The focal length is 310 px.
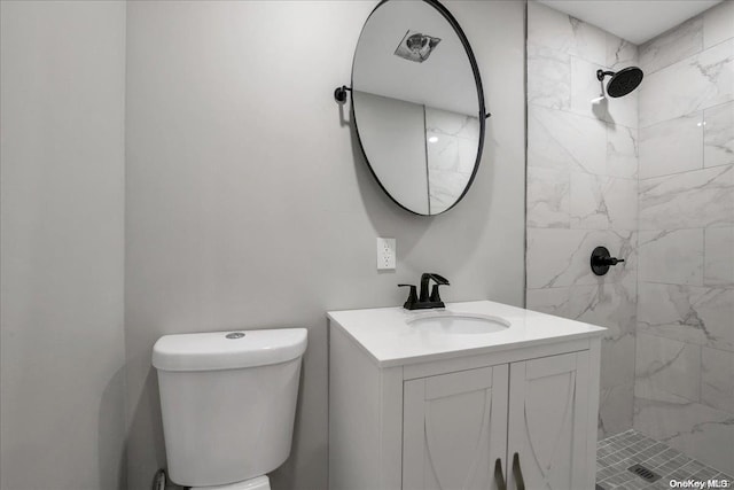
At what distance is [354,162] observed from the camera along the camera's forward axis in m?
1.17

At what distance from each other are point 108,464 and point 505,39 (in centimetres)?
212

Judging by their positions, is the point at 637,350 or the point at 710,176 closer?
the point at 710,176

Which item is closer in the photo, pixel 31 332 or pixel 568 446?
pixel 31 332

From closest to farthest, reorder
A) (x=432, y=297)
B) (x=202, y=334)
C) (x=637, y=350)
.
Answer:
1. (x=202, y=334)
2. (x=432, y=297)
3. (x=637, y=350)

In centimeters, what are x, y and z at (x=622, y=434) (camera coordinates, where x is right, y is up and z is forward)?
(140, -104, 170)

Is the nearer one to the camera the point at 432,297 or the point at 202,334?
the point at 202,334

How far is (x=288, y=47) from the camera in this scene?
3.57ft

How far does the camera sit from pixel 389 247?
1.22 meters

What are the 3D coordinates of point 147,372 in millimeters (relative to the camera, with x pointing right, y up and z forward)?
(-680, -394, 960)

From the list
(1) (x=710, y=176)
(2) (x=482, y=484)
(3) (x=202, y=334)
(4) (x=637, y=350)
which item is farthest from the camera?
(4) (x=637, y=350)

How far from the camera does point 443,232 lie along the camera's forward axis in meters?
1.31

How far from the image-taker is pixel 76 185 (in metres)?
0.74

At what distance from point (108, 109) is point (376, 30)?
928mm

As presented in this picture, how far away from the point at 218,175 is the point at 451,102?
37.3 inches

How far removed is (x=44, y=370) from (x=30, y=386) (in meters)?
0.04

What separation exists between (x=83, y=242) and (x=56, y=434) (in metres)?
0.42

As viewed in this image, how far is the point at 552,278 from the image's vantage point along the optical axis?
1.51 m

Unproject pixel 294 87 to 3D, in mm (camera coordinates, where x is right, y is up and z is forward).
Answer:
(-257, 554, 1094)

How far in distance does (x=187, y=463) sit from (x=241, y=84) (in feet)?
3.75

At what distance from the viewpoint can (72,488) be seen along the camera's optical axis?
2.27 ft

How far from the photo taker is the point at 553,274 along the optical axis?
1509 mm

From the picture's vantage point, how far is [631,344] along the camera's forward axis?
1726 millimetres
